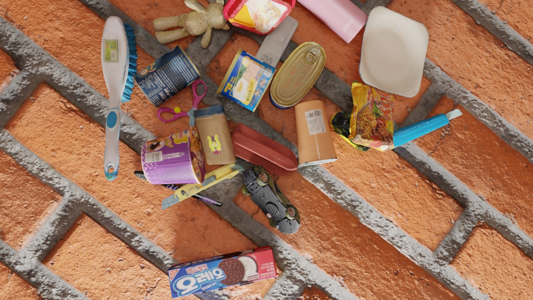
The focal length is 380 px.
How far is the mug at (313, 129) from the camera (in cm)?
76.8
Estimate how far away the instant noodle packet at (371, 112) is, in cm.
77.2
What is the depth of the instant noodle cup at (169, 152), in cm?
73.3
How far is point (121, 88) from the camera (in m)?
0.692
